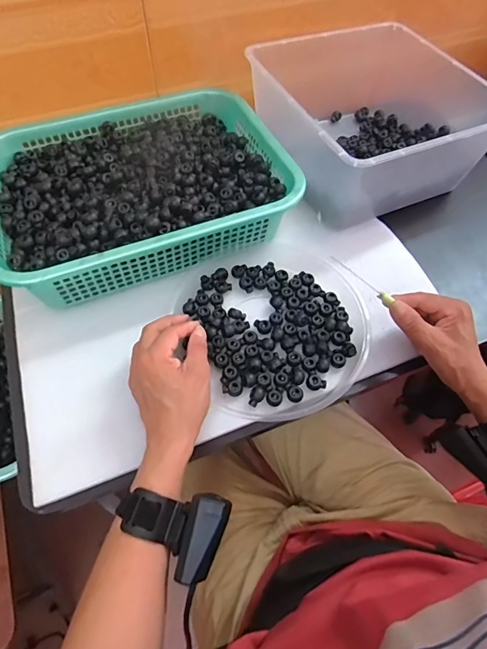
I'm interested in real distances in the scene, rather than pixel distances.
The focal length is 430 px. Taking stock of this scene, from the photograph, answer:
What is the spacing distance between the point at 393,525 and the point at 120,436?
315 mm

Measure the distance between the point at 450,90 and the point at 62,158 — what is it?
596 millimetres

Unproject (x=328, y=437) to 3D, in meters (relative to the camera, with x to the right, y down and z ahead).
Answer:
(0.111, 0.147, 0.572)

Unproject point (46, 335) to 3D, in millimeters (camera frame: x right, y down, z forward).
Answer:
(-231, 12, 507)

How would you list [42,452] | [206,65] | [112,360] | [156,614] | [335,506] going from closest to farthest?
[156,614] → [42,452] → [112,360] → [335,506] → [206,65]

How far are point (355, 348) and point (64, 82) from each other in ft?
1.716

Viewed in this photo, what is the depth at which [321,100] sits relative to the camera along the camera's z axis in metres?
0.823

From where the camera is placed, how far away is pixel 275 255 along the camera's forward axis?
0.572m

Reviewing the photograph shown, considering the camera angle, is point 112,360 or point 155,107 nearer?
point 112,360

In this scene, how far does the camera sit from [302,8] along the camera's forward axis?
0.629m

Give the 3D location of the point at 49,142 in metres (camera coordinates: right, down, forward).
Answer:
(-0.281, -0.265, 0.607)

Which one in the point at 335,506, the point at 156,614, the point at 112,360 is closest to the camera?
the point at 156,614

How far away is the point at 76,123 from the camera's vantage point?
608 millimetres

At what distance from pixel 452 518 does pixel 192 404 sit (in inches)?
12.98

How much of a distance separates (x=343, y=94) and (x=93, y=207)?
0.549 metres

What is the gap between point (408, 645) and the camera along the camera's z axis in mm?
262

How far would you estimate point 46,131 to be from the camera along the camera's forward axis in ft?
1.956

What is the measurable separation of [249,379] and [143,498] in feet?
0.530

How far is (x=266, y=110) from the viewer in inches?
24.73

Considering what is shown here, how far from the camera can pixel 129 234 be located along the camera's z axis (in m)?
0.501

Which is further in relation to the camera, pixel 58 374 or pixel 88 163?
pixel 88 163

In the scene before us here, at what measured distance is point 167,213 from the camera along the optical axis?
507 mm

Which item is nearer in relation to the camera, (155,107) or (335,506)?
(335,506)
